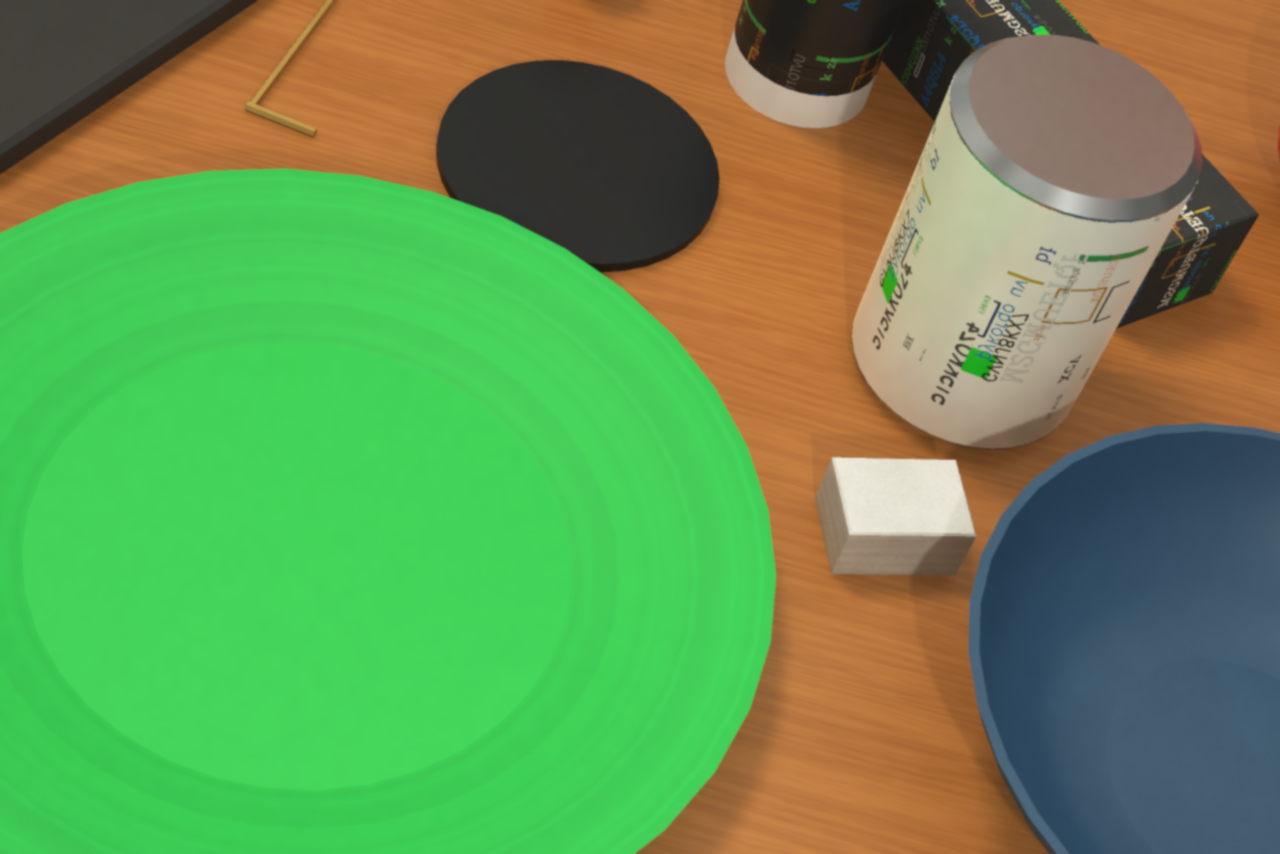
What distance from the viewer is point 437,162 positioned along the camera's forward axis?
0.689 m

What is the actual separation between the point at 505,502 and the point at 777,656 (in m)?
0.088

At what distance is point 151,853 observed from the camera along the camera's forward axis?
50.8 cm

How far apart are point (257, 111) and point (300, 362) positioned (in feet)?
0.351

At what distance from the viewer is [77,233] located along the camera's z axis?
2.024 feet

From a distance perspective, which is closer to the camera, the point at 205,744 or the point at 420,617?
the point at 205,744

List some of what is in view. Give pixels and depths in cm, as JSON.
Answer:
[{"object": "coaster", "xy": [581, 160], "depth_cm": 69.9}, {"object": "block", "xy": [894, 516], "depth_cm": 60.9}]

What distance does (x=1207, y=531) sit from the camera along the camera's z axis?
2.061ft

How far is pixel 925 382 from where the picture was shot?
0.640 metres

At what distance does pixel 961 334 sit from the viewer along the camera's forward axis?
0.620m

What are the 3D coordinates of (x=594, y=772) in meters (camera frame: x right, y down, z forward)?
(-0.012, 0.088, 0.545)

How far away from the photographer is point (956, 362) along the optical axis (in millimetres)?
628

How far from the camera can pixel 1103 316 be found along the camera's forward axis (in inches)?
24.22

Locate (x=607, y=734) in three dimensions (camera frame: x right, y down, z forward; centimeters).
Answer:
(-0.8, 8.0, 55.5)

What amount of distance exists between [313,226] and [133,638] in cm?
14.8

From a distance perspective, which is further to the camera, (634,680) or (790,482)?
(790,482)

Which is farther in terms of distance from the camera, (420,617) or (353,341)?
(353,341)

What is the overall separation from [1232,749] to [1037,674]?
0.202 ft
